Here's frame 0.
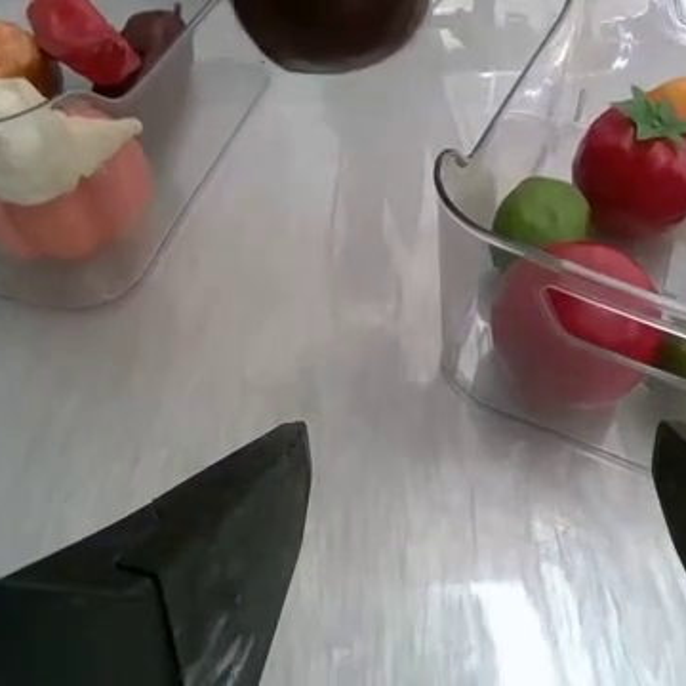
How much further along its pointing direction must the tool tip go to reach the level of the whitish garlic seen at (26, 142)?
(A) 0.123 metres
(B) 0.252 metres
A
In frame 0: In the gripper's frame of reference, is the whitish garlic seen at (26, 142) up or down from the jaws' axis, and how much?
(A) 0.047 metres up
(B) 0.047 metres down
A
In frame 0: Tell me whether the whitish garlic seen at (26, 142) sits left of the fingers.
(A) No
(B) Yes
B
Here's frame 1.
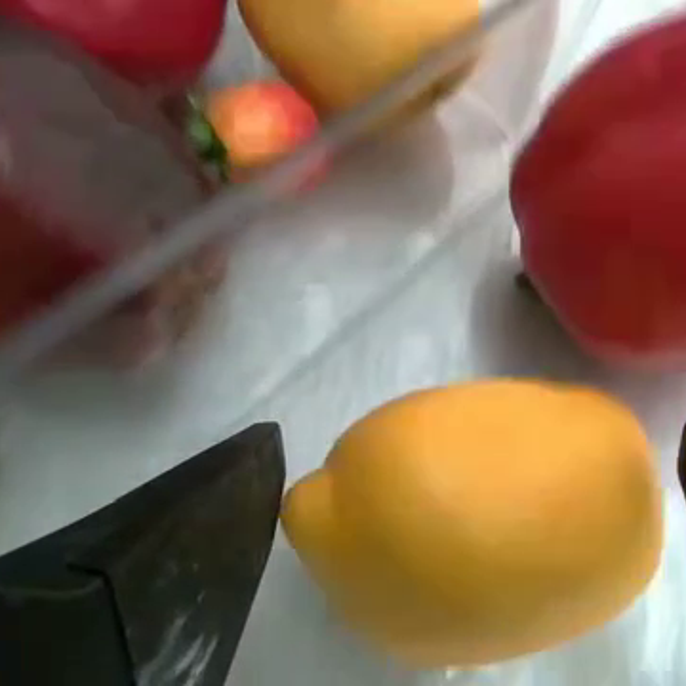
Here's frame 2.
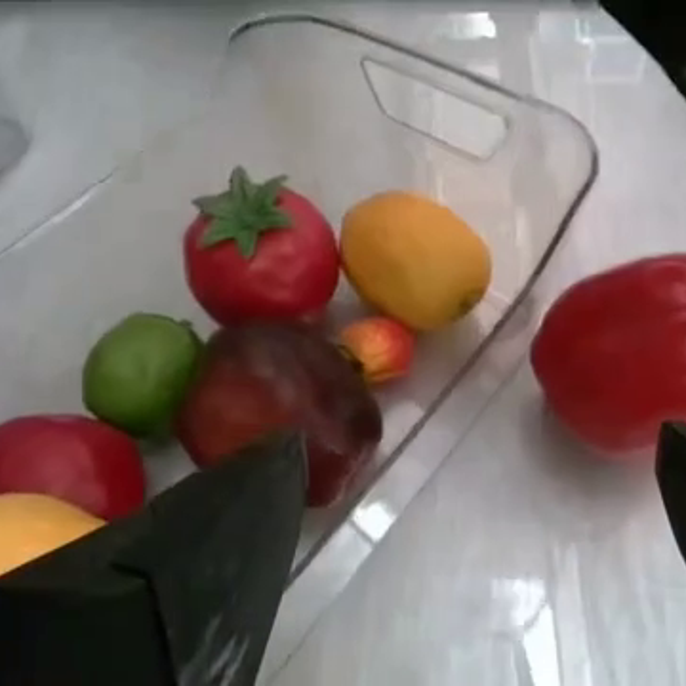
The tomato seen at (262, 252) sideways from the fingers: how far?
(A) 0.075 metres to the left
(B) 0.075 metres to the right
A
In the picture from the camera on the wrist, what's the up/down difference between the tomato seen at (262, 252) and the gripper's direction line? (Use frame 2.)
0.004 metres up
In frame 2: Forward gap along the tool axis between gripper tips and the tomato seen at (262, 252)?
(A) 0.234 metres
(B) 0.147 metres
B
